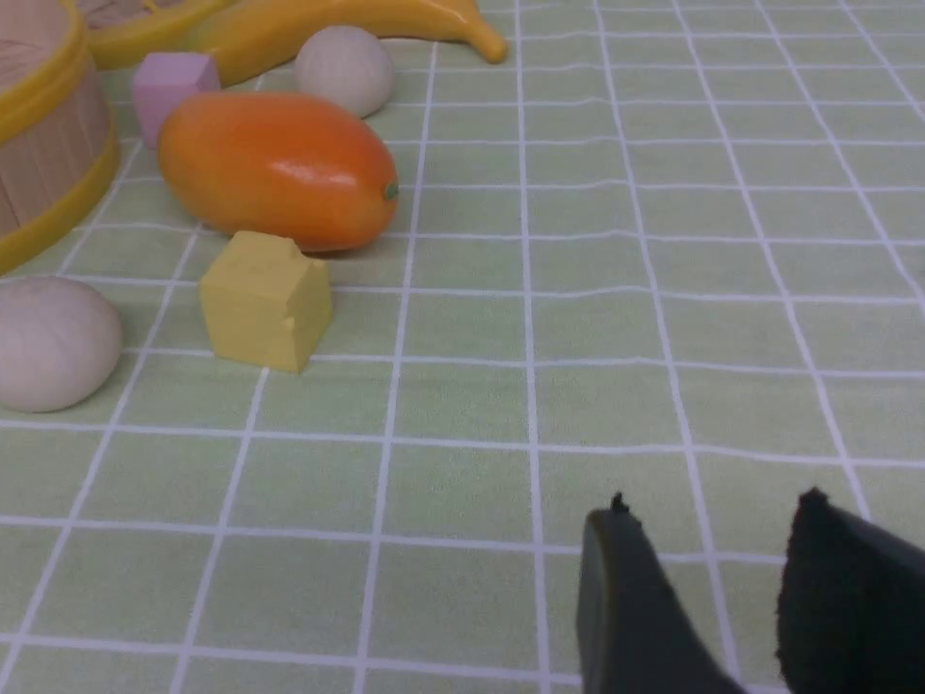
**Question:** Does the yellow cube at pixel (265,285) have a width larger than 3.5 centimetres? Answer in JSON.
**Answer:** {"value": true}

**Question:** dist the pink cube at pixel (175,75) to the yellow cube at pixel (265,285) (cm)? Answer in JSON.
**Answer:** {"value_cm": 17.4}

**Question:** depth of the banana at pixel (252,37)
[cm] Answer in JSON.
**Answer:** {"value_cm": 48.6}

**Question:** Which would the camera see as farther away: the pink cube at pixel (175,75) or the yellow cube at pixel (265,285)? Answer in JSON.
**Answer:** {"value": "pink cube"}

